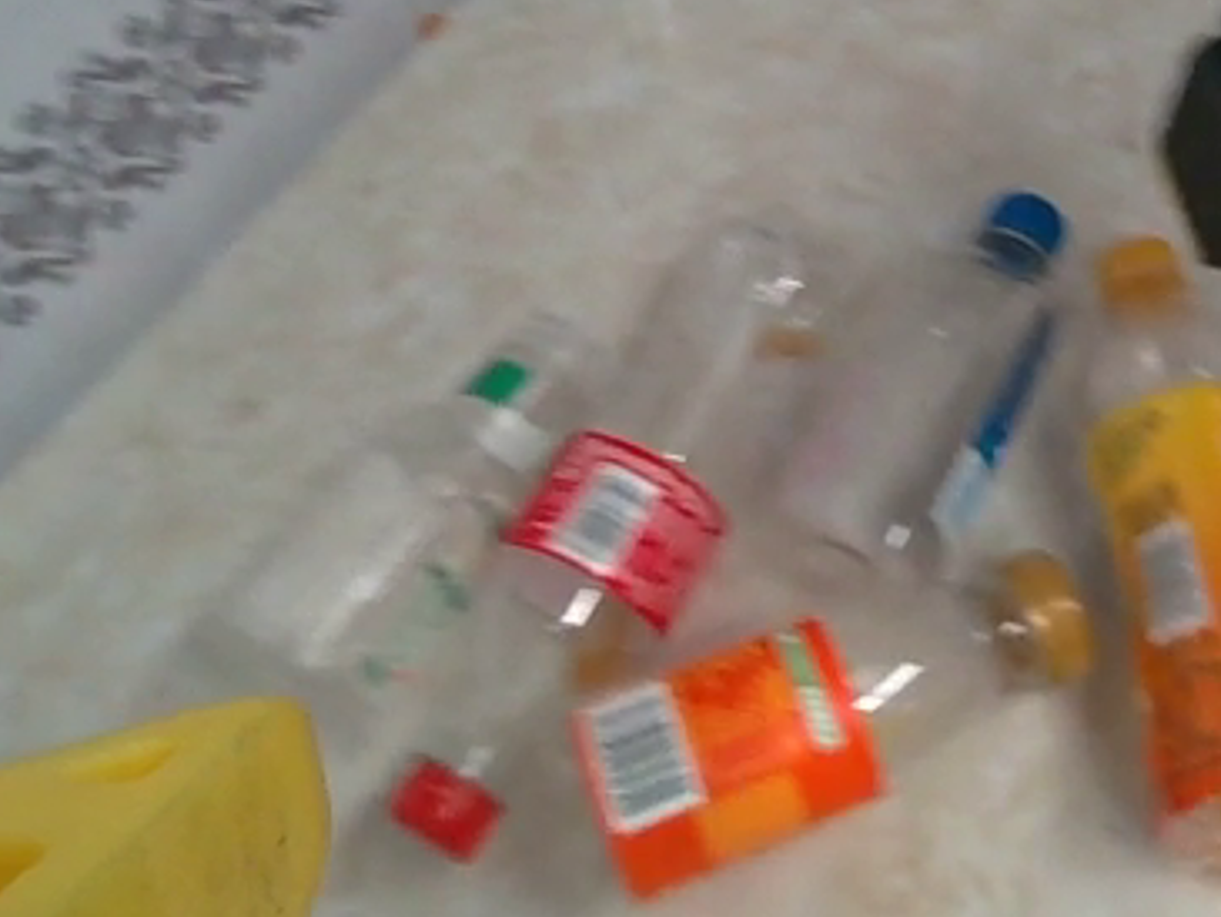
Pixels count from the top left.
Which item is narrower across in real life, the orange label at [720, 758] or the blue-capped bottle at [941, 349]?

orange label

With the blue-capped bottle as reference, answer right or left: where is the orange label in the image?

left

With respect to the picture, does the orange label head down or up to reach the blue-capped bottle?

up

